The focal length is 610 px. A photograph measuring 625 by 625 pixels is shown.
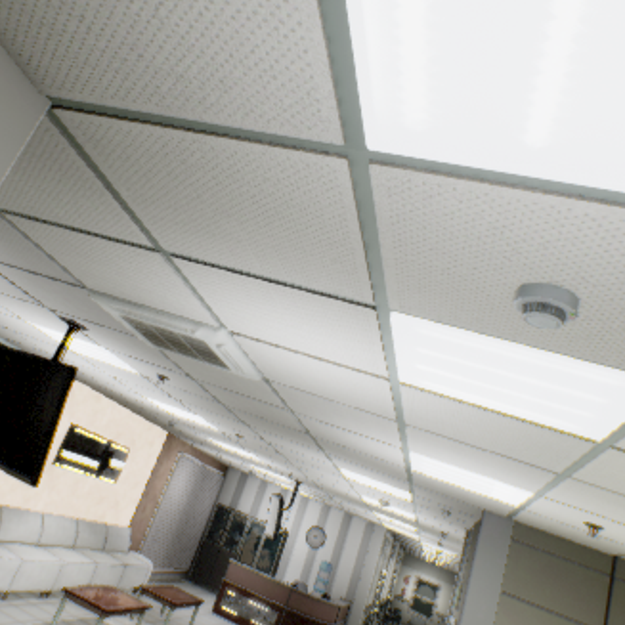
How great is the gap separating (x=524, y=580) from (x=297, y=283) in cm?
531

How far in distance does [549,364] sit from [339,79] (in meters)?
1.50

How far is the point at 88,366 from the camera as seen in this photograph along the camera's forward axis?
790 centimetres

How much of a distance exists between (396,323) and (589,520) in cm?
354

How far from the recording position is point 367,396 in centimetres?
386

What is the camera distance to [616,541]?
5639mm

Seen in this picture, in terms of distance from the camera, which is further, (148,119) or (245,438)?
(245,438)

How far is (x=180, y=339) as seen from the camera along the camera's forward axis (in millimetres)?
3968

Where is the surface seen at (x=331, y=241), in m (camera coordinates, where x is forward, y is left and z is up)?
(1.98, -0.06, 0.24)

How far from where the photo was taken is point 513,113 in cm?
118

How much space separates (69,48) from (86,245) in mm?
1639

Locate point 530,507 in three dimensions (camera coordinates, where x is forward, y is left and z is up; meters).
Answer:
(5.57, -1.82, -1.62)

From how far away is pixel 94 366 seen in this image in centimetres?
767

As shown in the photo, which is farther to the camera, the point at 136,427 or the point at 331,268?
the point at 136,427

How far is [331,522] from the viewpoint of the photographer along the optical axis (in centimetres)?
1850

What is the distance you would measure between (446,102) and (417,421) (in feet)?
9.95

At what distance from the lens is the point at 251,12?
1.14 m

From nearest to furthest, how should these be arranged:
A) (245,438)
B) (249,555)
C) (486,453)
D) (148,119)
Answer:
(148,119), (486,453), (245,438), (249,555)

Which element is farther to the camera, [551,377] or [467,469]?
[467,469]

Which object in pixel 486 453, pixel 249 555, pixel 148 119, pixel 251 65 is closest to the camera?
pixel 251 65

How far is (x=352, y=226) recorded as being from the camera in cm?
184

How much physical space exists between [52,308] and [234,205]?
3.55 metres

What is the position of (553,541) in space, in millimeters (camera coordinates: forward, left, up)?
(6587, -2365, -2237)
